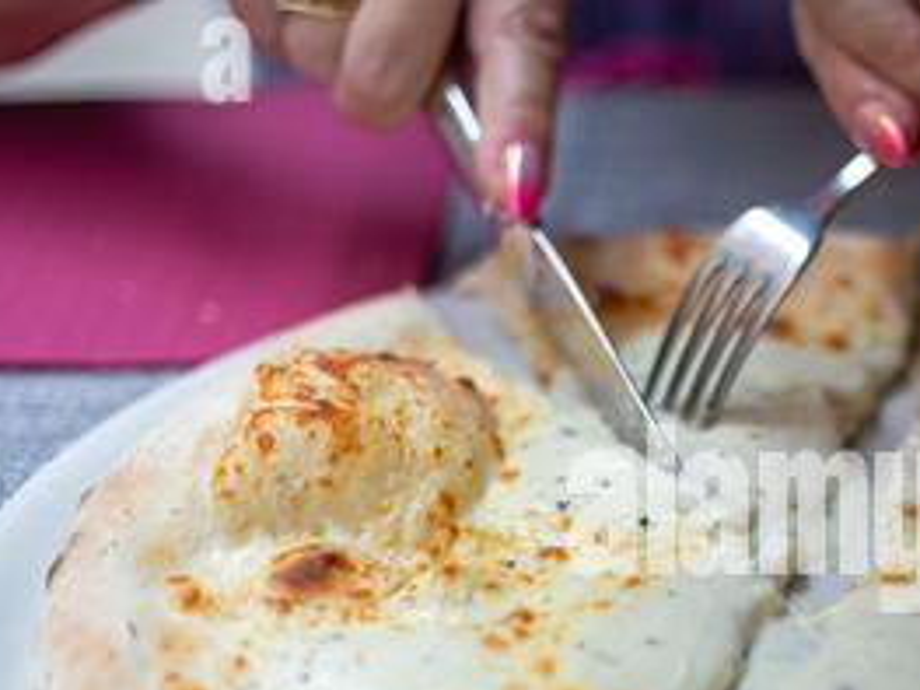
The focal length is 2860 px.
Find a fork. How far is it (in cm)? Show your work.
Pixel: (743, 295)
Opposite edges: (659, 408), (862, 152)
Size in pixels = sqrt((862 - 659)^2 + (408 - 152)^2) = 327 px
Physical size: about 8.2 cm
Depth = focal length * physical size / size in pixels = 2860 * 8.2 / 327 = 71.7 cm
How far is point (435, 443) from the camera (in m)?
0.679
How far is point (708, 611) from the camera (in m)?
0.636
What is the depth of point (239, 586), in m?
0.640
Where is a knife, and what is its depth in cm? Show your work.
Pixel: (557, 295)
Opposite edges: (435, 92), (662, 467)
Size in pixels = sqrt((662 - 435)^2 + (467 - 92)^2) = 438 px
Physical size: about 10.9 cm
Depth = focal length * physical size / size in pixels = 2860 * 10.9 / 438 = 71.2 cm
